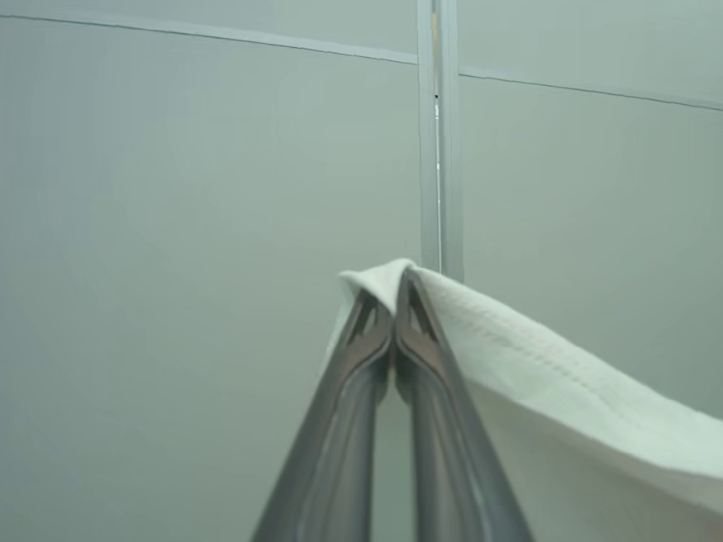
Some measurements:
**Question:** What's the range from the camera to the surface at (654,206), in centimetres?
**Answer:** 63.8 cm

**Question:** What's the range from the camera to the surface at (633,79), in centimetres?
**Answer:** 64.4 cm

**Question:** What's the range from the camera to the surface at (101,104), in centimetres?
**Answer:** 46.6 cm

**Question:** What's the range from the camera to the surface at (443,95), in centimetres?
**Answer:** 57.1 cm

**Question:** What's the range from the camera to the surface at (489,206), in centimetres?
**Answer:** 57.9 cm

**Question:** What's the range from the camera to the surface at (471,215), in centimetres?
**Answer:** 57.2 cm

